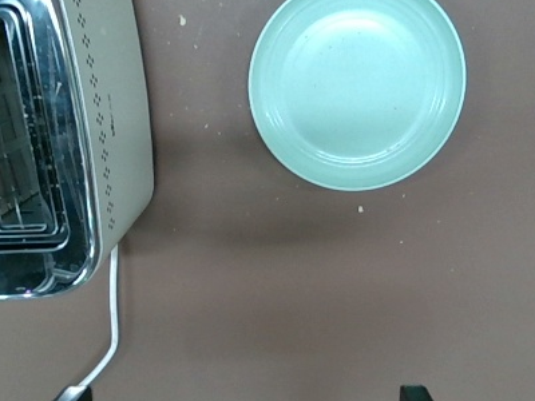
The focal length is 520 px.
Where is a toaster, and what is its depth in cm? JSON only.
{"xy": [26, 22], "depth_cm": 31.1}
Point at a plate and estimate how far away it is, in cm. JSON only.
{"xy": [359, 71], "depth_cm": 48.7}
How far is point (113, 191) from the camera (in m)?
0.39
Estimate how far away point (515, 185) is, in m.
0.53
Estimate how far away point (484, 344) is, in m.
0.59
